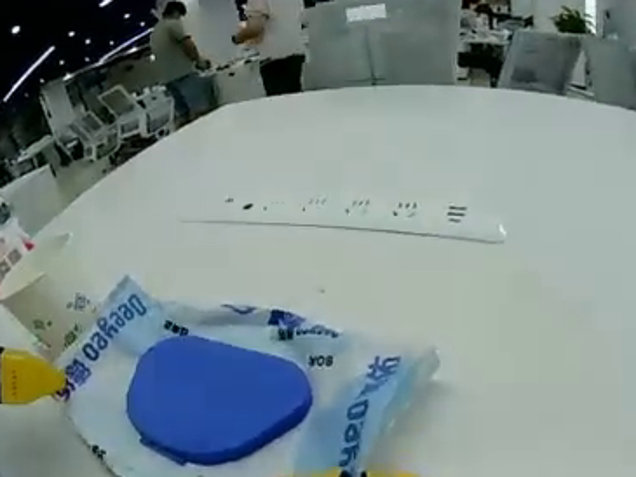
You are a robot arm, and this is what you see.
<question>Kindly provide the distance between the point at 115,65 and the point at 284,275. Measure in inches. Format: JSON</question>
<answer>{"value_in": 237.3}</answer>
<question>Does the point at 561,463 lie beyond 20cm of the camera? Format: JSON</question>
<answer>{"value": false}</answer>
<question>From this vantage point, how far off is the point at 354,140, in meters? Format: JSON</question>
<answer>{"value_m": 0.514}</answer>
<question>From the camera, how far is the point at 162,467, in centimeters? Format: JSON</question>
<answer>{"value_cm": 14.2}</answer>
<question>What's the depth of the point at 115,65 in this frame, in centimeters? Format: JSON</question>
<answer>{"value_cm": 462.0}</answer>
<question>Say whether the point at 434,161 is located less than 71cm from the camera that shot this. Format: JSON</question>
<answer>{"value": true}</answer>
